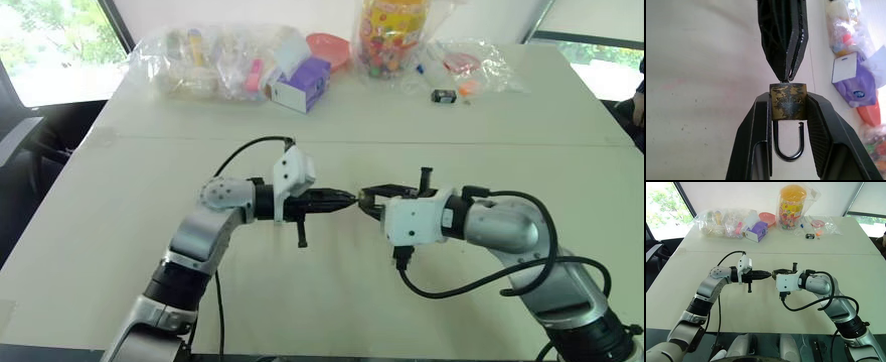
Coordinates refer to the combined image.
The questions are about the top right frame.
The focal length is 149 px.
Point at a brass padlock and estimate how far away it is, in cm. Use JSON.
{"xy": [788, 100], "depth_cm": 9.0}
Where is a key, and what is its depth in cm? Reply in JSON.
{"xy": [785, 81], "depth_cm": 9.7}
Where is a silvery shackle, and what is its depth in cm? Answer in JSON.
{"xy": [789, 158], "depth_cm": 9.2}
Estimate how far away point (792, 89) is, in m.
0.091
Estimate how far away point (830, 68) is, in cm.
37.0
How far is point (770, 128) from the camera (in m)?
0.066
